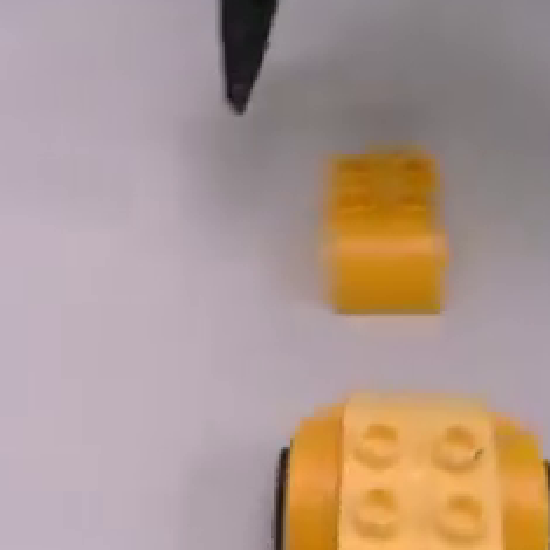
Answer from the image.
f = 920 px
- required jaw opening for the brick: 1.3 in
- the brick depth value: 10.1 in
